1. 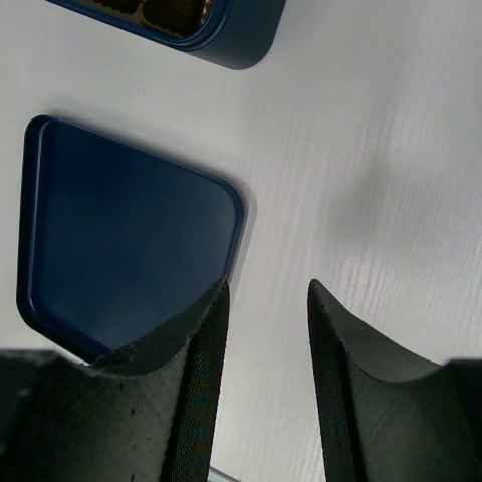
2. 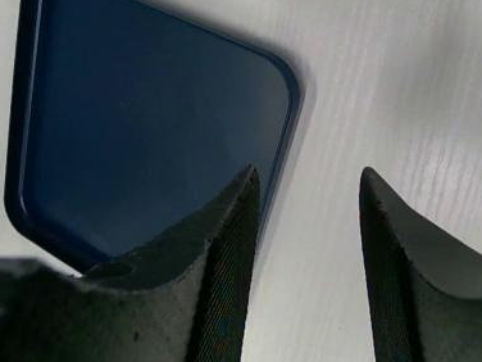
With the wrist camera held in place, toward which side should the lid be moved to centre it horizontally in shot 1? Right
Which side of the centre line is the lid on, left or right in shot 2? Left
